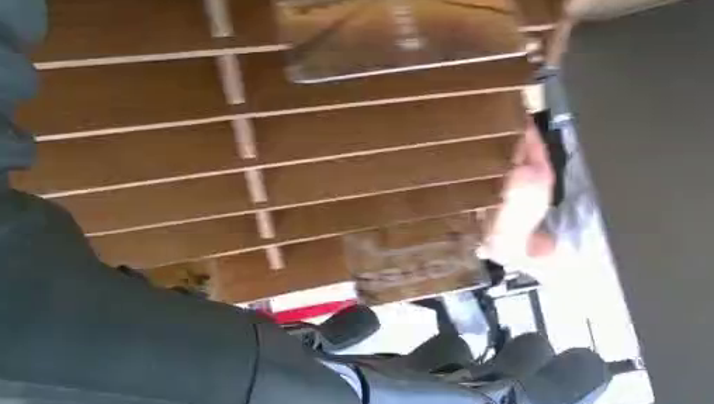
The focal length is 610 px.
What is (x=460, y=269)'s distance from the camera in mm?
263

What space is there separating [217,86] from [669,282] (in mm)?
230

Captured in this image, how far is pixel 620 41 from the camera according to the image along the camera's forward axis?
36.8cm

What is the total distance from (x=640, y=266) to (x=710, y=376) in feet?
0.203

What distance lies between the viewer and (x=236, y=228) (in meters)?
0.264

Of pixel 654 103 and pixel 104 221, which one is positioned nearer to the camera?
pixel 104 221

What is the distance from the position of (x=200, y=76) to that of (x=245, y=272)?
0.111 metres

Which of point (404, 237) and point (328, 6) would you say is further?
point (404, 237)

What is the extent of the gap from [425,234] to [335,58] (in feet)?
0.444

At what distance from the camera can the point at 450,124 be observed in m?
0.225

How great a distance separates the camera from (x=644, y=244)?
29.9cm

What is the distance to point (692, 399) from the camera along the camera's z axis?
256mm

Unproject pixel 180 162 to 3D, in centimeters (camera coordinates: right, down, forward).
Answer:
(-5.9, -1.3, 21.7)

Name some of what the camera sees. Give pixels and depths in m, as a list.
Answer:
- brownish card (392, 9): 0.147 m
- rack (173, 155): 0.217 m

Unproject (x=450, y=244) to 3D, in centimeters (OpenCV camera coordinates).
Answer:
(4.1, 1.8, 26.3)

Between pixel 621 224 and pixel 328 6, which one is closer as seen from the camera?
pixel 328 6

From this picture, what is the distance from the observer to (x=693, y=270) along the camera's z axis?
28.3 cm

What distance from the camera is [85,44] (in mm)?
171
